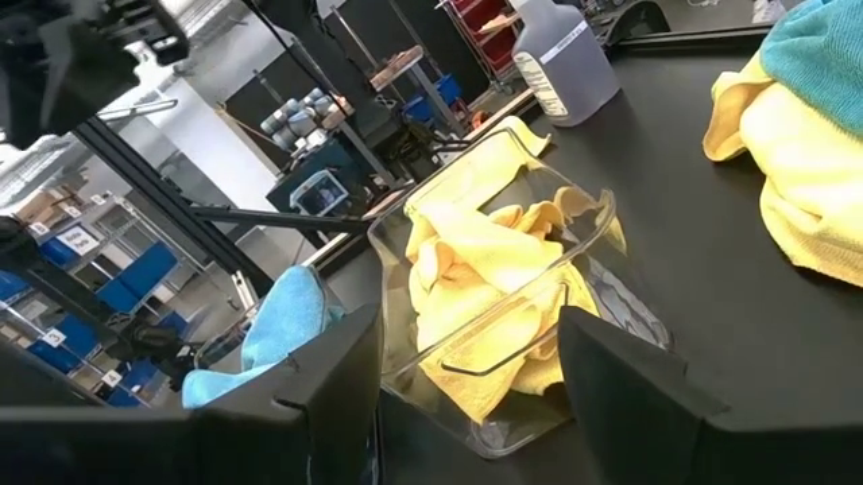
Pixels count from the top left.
Centering the tool tip on the blue towel at <813, 42> calls for a sideways translation of 24.3 centimeters to the right.
In the wrist camera view, aligning the jaws with the yellow towel at <807, 154> takes a move of 21.8 centimeters to the right and 1.6 centimeters up.
In the wrist camera frame, the gripper points at the blue towel at <813, 42> by going up.
In the pointing direction, the distance still to close between the jaws and the yellow towel at <807, 154> is 17.0 centimeters.
Looking down the gripper's axis, the fingertips are behind the blue towel at <813, 42> by 22.2 centimeters.
